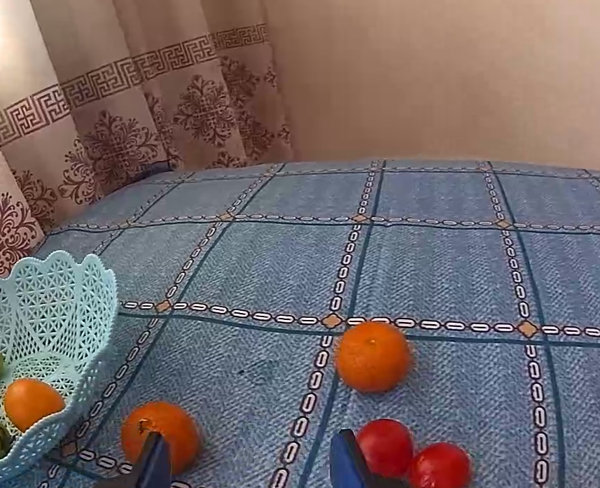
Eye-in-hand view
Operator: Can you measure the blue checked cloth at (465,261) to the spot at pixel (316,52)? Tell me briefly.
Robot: Just about 89.0 centimetres.
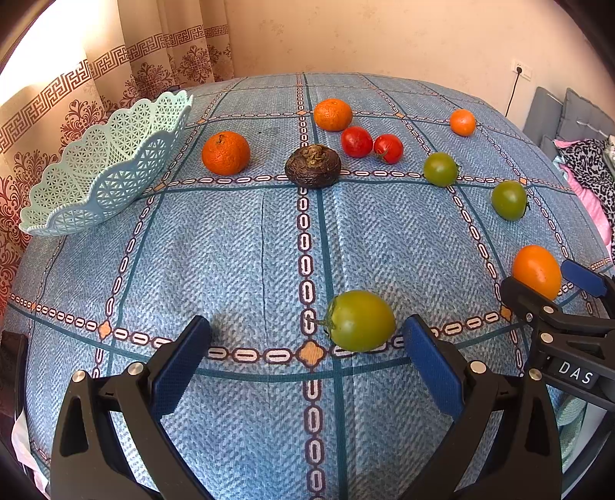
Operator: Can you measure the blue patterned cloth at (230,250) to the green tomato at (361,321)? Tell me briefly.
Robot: Just about 8.9 centimetres.
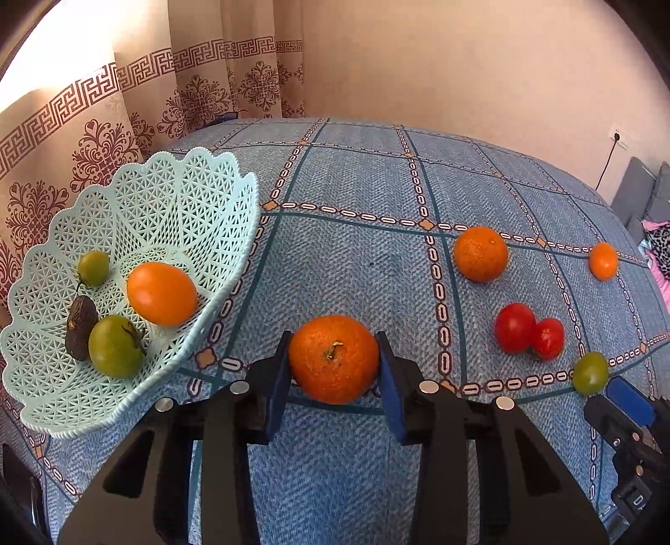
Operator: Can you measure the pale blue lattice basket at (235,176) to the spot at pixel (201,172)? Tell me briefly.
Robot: Just about 4.4 centimetres.
